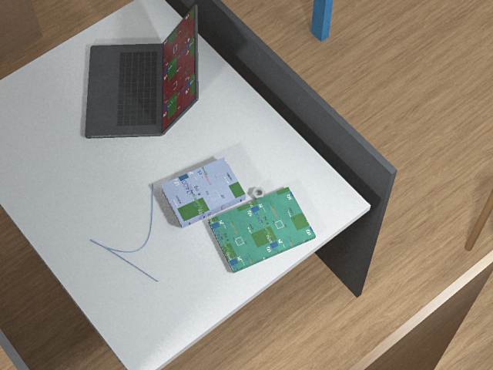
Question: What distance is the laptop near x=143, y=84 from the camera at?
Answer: The laptop near x=143, y=84 sits about 8.5ft away.

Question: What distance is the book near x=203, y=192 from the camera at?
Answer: The book near x=203, y=192 sits about 7.9ft away.

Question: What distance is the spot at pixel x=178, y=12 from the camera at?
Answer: The spot at pixel x=178, y=12 sits about 9.4ft away.

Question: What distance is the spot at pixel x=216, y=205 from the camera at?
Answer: The spot at pixel x=216, y=205 sits about 7.8ft away.

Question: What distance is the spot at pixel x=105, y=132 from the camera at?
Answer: The spot at pixel x=105, y=132 sits about 8.3ft away.

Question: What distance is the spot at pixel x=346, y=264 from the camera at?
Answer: The spot at pixel x=346, y=264 sits about 9.7ft away.

